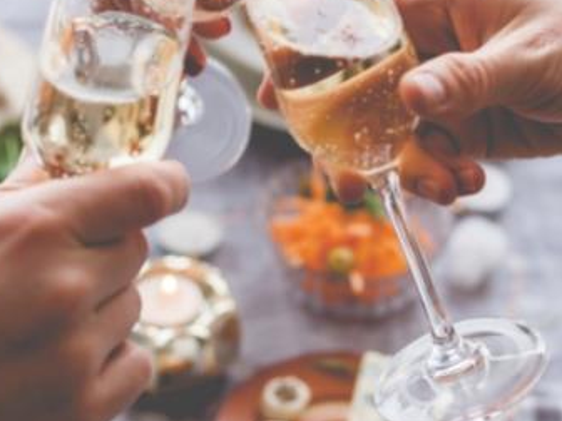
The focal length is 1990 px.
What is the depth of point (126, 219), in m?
0.901
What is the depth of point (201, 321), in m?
1.185
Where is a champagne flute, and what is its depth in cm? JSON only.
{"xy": [116, 34], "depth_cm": 92.7}
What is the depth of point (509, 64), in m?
1.029
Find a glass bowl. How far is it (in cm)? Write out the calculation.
Location: (345, 248)
Edge pixels: (265, 216), (412, 281)
Size in the image = √((412 - 265)² + (281 - 216)²) = 161 px
Actual size ≈ 10.1 cm
Distance from the camera = focal length × actual size / size in the image = 1990 × 10.1 / 161 = 124.8 cm
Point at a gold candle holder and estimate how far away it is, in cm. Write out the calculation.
Location: (186, 321)
Edge pixels: (176, 256), (194, 381)
Size in the image = √((194 - 176)² + (381 - 256)²) = 126 px
Actual size ≈ 7.6 cm
Distance from the camera = focal length × actual size / size in the image = 1990 × 7.6 / 126 = 120.0 cm
